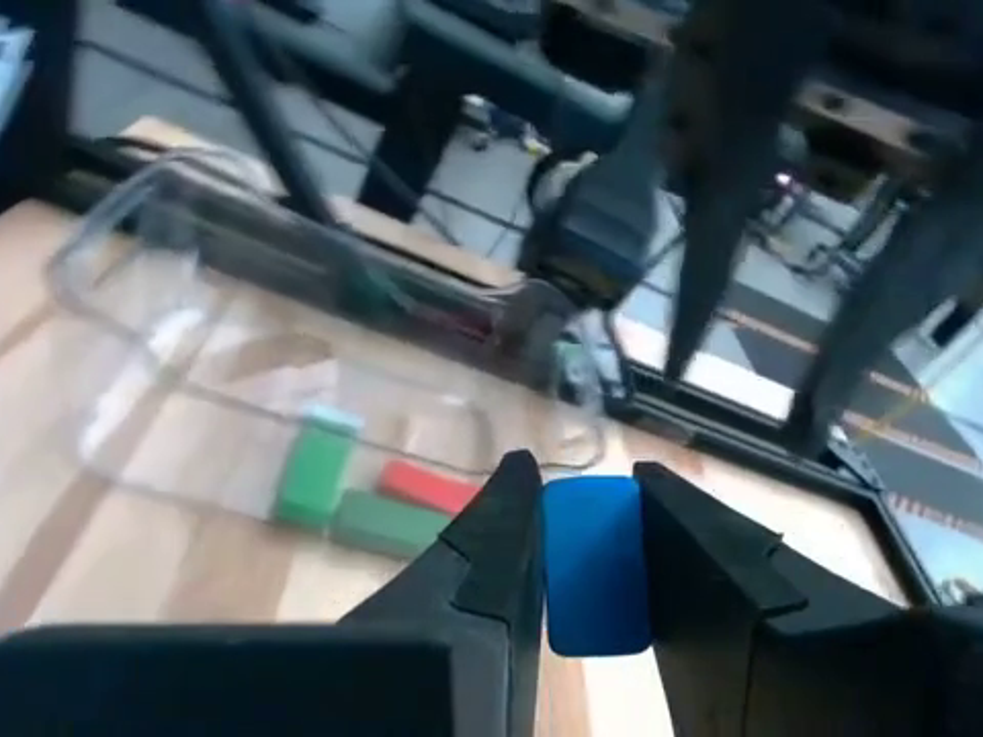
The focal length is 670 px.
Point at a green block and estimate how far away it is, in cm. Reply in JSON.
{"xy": [381, 525], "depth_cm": 35.4}
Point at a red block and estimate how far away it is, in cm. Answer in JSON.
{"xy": [414, 484], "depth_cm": 38.2}
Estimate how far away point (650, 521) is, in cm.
9.4
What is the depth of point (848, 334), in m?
0.131
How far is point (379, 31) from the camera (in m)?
0.776
